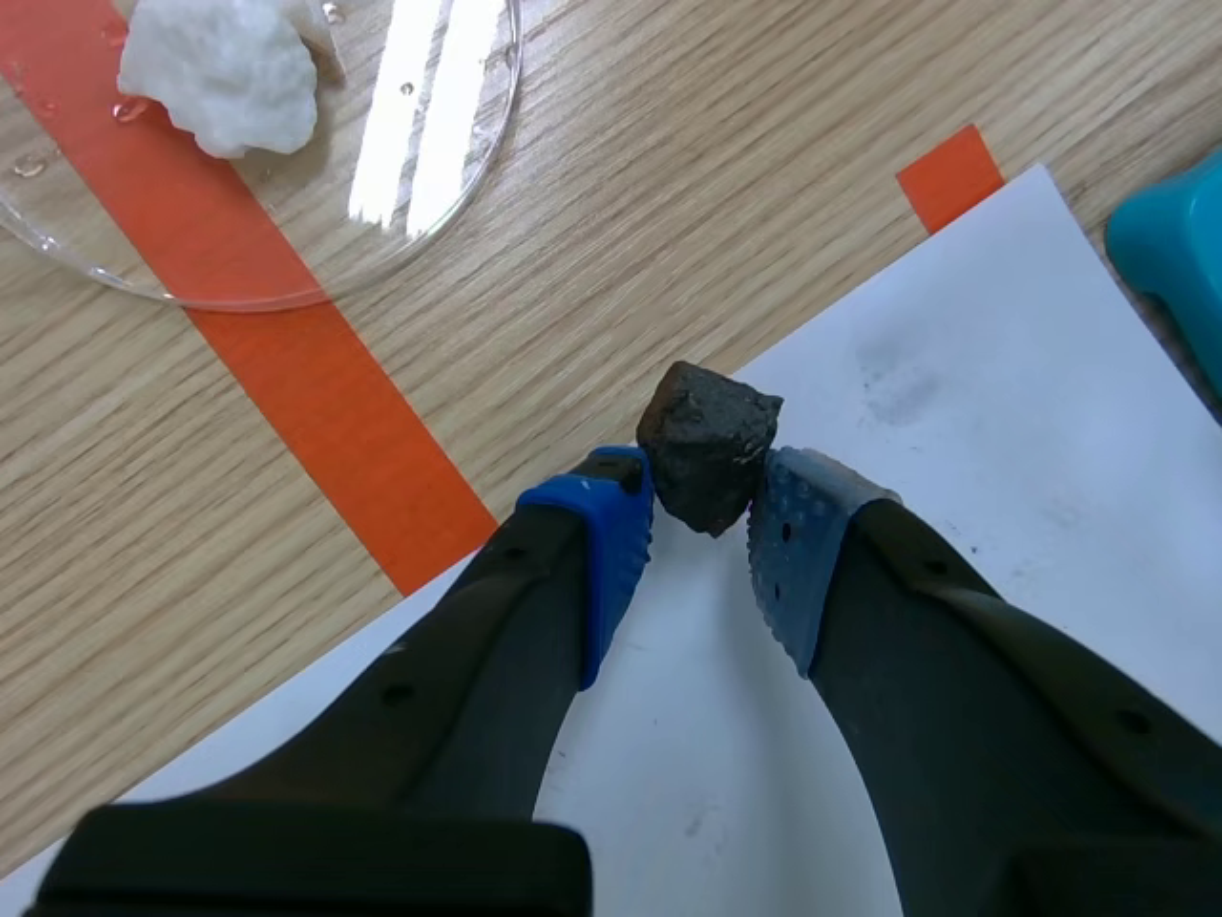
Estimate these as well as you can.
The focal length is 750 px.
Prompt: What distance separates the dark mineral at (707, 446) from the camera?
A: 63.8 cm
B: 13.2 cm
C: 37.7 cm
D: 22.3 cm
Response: B: 13.2 cm

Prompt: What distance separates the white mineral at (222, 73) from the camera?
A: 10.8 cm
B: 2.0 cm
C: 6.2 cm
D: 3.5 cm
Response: A: 10.8 cm

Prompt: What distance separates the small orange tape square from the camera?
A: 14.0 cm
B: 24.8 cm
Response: A: 14.0 cm

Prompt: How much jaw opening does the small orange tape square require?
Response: 1.3 cm.

